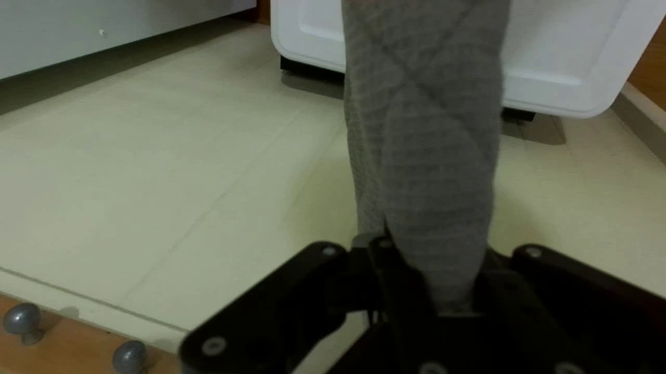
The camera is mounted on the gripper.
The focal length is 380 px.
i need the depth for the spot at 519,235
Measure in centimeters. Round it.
50
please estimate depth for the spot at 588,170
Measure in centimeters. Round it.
67
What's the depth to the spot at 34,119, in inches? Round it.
22
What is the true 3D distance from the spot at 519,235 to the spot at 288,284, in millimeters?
464
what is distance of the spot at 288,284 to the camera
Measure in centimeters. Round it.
11
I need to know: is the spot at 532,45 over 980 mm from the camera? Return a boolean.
False
